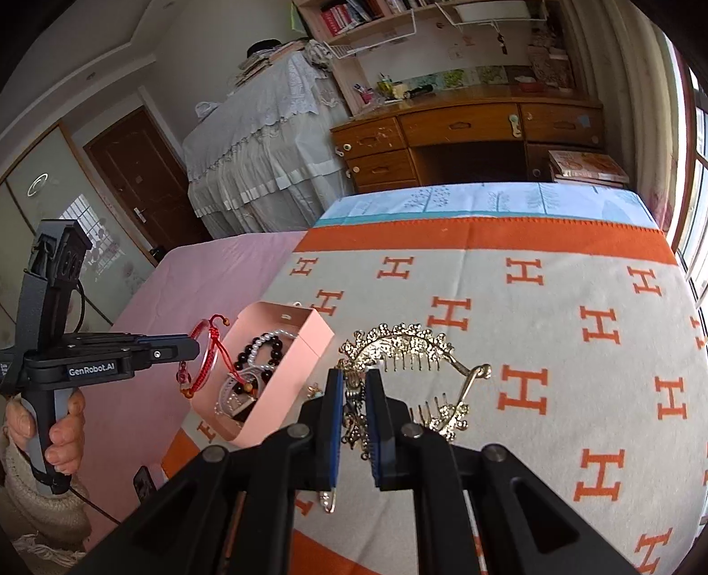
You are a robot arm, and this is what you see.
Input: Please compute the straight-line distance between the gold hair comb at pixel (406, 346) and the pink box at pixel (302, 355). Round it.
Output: 17 centimeters
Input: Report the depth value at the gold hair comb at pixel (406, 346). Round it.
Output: 15 centimeters
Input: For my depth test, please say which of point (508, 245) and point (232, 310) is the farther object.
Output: point (232, 310)
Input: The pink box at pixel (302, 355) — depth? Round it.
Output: 29 centimeters
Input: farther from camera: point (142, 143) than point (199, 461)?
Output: yes
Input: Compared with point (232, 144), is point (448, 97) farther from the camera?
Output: no
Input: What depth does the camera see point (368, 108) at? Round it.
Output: 121 centimeters
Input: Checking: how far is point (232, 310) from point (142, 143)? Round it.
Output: 307 centimeters
